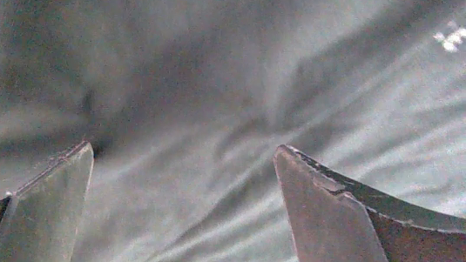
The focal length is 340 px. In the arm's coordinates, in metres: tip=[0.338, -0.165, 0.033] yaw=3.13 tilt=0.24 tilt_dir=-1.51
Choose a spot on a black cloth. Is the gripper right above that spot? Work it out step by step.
Black cloth: pixel (192, 35)
Spot straight below the gripper: (185, 120)
Error right in the image ~ 0.002 m
Error up in the image ~ 0.046 m
Image right, in the arm's axes = (cos(yaw), sin(yaw)) = (cos(3.13), sin(3.13)) = (-1.000, 0.012)
Image up, in the arm's axes = (-sin(yaw), cos(yaw)) = (-0.012, -1.000)
Move = error right * image right + error up * image up = 0.002 * (-1.000, 0.012) + 0.046 * (-0.012, -1.000) = (-0.003, -0.046) m
New position = tip + move = (0.338, -0.165) + (-0.003, -0.046) = (0.335, -0.211) m
Distance to move = sqrt((-0.003)**2 + (-0.046)**2) = 0.046 m
Lined up (within 0.02 m)? 0.046 >= 0.02, so no
